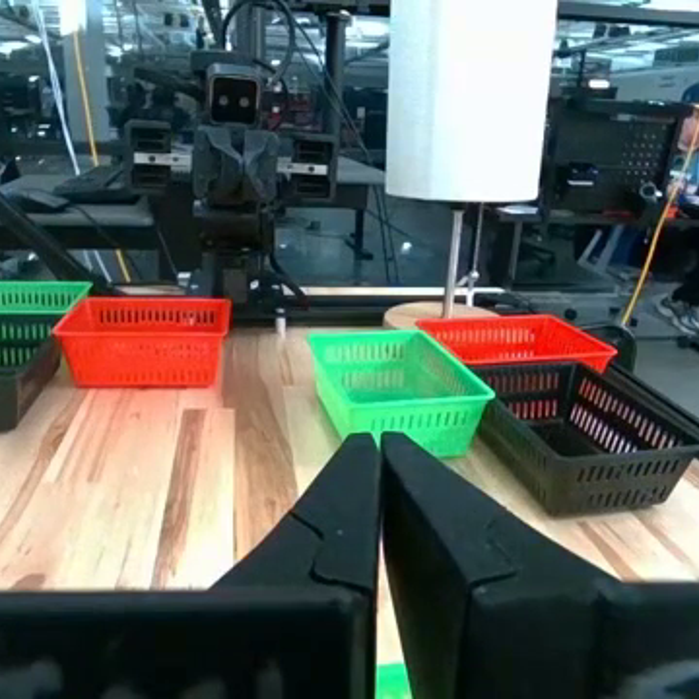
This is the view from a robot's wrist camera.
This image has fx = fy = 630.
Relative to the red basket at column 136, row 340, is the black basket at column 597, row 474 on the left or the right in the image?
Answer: Right.
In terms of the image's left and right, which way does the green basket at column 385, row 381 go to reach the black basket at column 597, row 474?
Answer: Right.
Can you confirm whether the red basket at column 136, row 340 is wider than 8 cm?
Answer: Yes.
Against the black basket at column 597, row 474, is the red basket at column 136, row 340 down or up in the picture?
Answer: Up.
